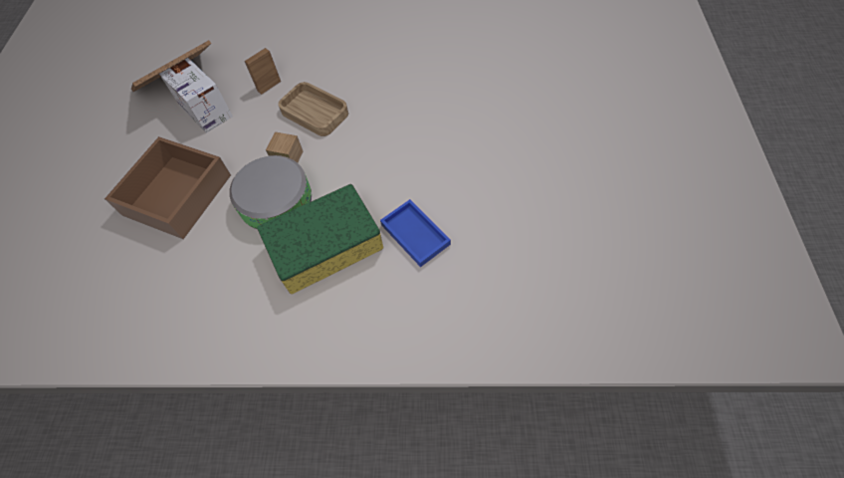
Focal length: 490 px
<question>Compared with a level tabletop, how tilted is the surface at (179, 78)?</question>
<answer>0°</answer>
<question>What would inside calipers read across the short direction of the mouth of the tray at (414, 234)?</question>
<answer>4 centimetres</answer>
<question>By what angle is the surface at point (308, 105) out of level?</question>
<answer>0°</answer>
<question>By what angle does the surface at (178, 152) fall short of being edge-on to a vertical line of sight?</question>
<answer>0°</answer>
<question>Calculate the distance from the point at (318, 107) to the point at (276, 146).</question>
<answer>10 centimetres</answer>
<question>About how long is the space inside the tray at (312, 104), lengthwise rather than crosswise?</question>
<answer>7 centimetres</answer>
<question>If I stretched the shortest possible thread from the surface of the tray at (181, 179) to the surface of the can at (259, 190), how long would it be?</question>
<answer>3 centimetres</answer>
